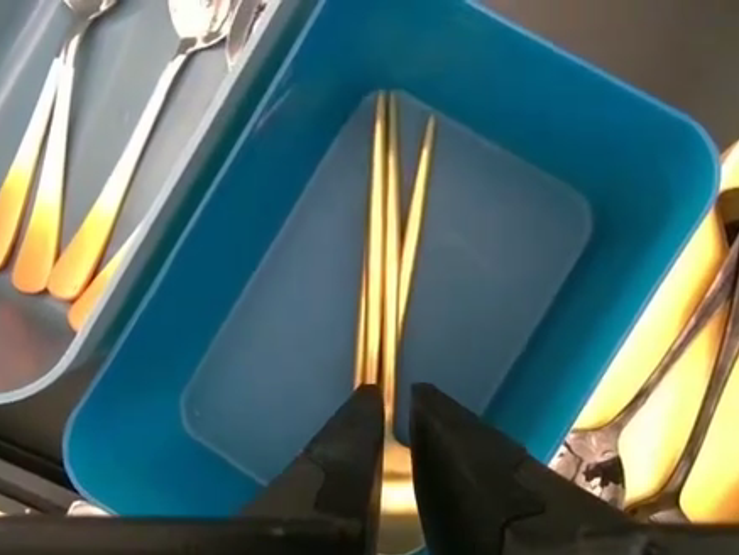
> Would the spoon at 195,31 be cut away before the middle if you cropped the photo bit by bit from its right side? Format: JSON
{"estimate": "no"}
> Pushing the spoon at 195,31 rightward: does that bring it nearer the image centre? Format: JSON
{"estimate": "yes"}
